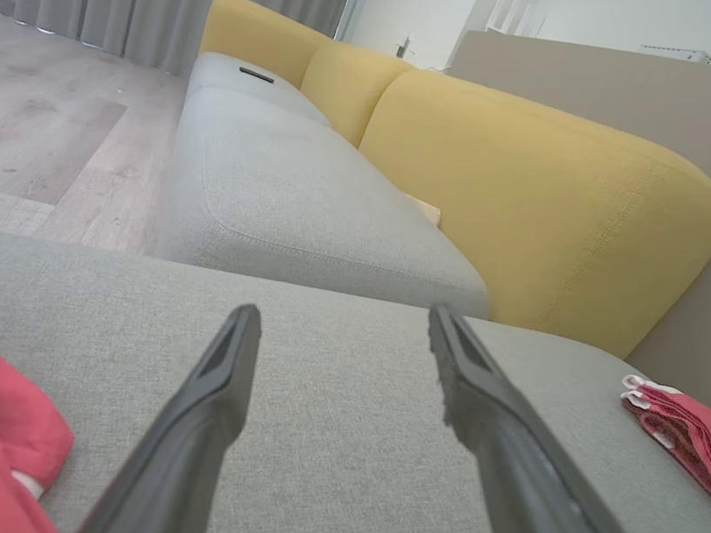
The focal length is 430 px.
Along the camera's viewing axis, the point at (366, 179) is 102.2 cm out.
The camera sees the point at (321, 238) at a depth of 63.7 cm.
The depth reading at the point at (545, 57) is 134.5 cm.
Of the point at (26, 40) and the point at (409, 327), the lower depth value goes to the point at (409, 327).
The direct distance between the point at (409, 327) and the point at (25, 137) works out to 148.0 cm.
